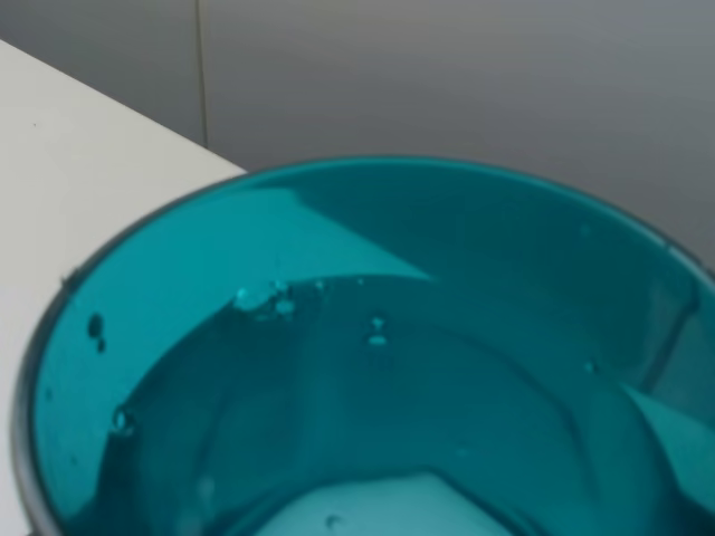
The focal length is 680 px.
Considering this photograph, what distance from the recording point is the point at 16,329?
269 mm

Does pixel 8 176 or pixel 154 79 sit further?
pixel 154 79

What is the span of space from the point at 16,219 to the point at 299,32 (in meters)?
0.213

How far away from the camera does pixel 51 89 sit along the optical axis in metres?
0.396

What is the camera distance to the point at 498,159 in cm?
40.6

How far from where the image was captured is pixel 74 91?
1.304ft

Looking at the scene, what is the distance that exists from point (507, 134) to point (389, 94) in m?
0.079

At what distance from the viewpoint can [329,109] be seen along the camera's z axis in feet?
1.483

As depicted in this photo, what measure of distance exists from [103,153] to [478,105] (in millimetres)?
210

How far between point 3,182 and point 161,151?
0.077m

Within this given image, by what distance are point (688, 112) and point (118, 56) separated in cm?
40.4

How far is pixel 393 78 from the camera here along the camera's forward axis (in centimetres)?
41.9

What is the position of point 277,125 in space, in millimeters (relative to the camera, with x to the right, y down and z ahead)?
(-58, -101, 479)

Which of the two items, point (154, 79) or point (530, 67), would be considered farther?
point (154, 79)

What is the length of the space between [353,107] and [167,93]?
0.534ft

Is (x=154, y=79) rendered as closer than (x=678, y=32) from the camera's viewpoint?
No

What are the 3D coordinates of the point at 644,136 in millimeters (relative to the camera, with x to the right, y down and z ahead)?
(147, -69, 357)

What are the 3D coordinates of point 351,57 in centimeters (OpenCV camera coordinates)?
(-0.5, -13.3, 42.7)

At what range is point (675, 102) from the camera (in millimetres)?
341

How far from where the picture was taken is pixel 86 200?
1.085 feet

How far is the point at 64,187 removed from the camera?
1.100 feet
